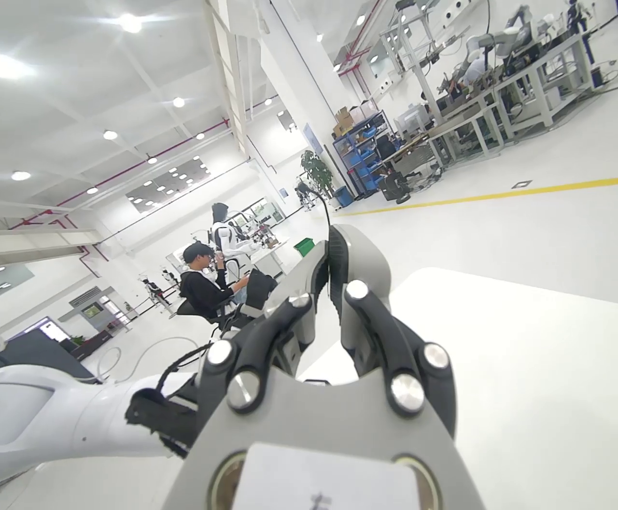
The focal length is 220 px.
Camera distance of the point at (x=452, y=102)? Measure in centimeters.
360.9 cm.

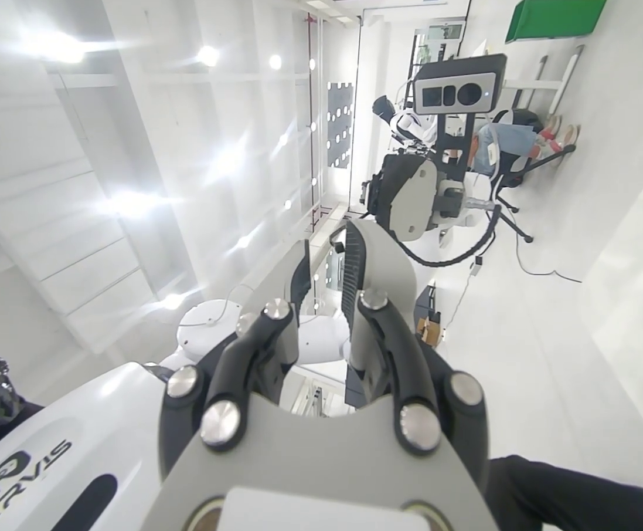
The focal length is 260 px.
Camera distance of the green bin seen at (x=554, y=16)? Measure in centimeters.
154.7 cm.

